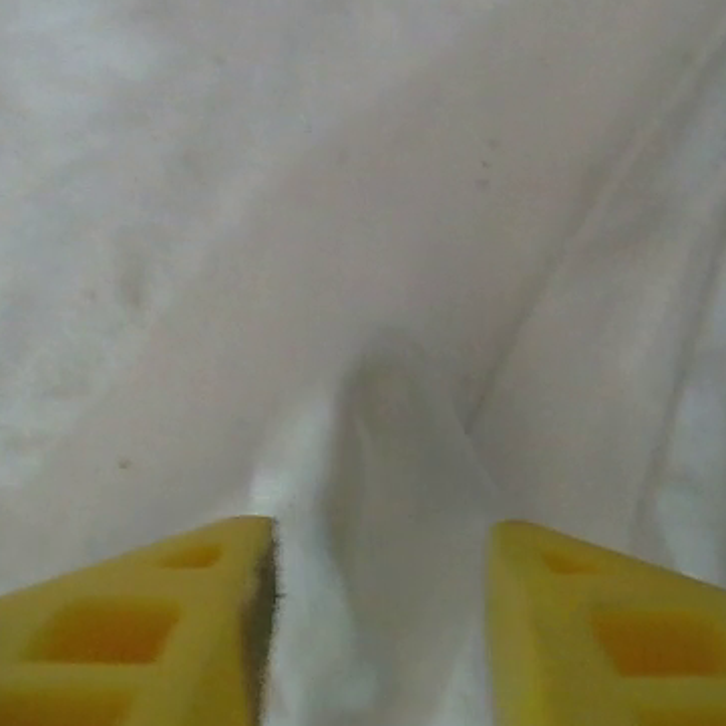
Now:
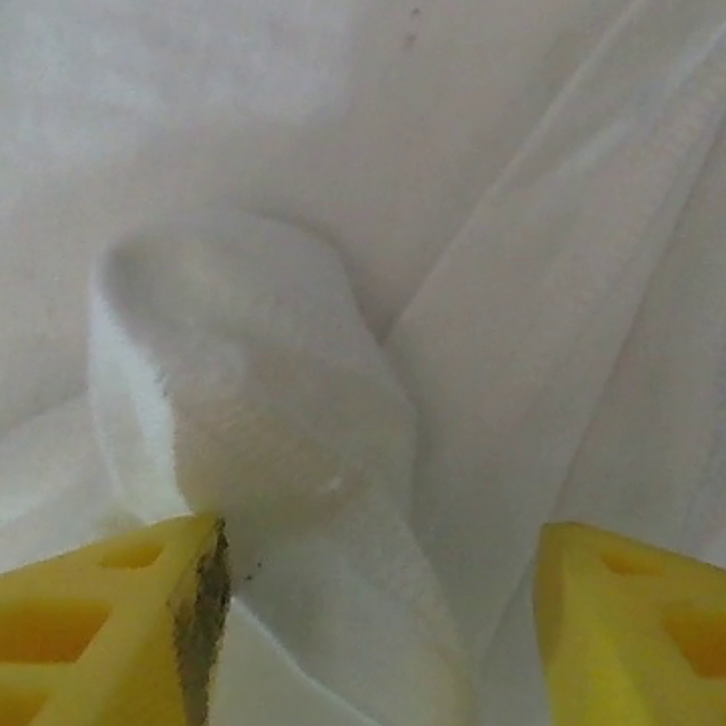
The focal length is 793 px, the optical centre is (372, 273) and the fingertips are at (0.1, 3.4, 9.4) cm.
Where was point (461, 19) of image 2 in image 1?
[519, 164]
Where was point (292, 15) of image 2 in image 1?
[400, 176]
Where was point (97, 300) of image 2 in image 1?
[278, 387]
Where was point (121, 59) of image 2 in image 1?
[285, 219]
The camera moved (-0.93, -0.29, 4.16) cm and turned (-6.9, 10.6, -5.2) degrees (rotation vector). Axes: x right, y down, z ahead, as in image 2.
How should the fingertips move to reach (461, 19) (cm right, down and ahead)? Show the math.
Same point in image 1: (519, 164)
Lens distortion: small
Without the rotation = (519, 164) rotated by (6.9, -10.6, 5.2) degrees = (386, 75)
Disparity in x = 386 - 461 = -75 px
Pixels from centre = 386 - 372 = 14 px
Depth = (focal length * move right - pixels from centre * move ahead) / disparity = (793 * (-0.93) - 14 * 4.16) / (-75) = (-737.49 - 58.24) / (-75) = -795.73 / (-75) = 10.6 cm
Right of the camera = (x - centre x) * depth / focal length = (461 - 372) * 10.6 / 793 = 1.2 cm
Down from the camera = (y - centre y) * depth / focal length = (19 - 273) * 10.6 / 793 = -3.4 cm
From the fingertips = (right, down, depth) - fingertips = (1.2, -3.4, 10.6) - (0.1, 3.4, 9.4) = (1.1, -6.8, 1.2) cm
Between the fingers? no
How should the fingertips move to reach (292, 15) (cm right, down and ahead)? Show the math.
Same point in image 1: (400, 176)
Lens distortion: small
Without the rotation = (400, 176) rotated by (6.9, -10.6, 5.2) degrees = (265, 72)
Disparity in y = 72 - 15 = 57 px
Pixels from centre = 72 - 273 = -201 px
Depth = (focal length * move down - pixels from centre * move ahead) / disparity = (793 * (-0.29) - (-201) * 4.16) / 57 = (-229.97 - (-836.16)) / 57 = 606.19 / 57 = 10.6 cm
Right of the camera = (x - centre x) * depth / focal length = (292 - 372) * 10.6 / 793 = -1.1 cm
Down from the camera = (y - centre y) * depth / focal length = (15 - 273) * 10.6 / 793 = -3.4 cm
From the fingertips = (right, down, depth) - fingertips = (-1.1, -3.4, 10.6) - (0.1, 3.4, 9.4) = (-1.2, -6.8, 1.2) cm
Between the fingers? no
